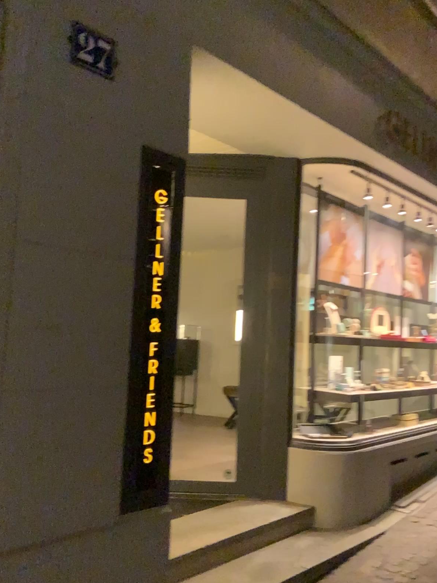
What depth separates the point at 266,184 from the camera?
4170 millimetres

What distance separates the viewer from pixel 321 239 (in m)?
4.73

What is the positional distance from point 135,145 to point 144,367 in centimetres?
89

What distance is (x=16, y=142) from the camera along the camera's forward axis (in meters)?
1.94

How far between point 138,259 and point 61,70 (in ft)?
2.46

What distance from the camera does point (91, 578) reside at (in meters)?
2.12

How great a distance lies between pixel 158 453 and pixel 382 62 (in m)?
3.20

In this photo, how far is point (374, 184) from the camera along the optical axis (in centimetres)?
456

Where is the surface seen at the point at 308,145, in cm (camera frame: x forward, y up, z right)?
(385, 95, 58)

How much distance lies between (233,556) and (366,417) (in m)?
1.97

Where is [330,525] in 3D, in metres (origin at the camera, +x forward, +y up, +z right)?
(3.89, -1.52, 0.72)

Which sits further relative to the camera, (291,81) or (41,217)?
(291,81)

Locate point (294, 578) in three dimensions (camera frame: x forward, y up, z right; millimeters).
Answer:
(3102, -1487, 392)

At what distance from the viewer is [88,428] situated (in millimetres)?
2159

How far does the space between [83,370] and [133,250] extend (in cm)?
51

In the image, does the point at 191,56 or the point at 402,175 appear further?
the point at 402,175

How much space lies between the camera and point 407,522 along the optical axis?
4032mm

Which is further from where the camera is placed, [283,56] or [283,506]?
[283,506]

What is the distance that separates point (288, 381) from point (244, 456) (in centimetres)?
61

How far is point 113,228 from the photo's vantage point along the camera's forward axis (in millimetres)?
2258

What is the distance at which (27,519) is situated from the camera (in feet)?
6.41

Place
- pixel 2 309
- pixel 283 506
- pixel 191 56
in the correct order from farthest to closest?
pixel 283 506, pixel 191 56, pixel 2 309

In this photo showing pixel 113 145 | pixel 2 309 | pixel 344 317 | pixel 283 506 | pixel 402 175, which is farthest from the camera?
pixel 344 317
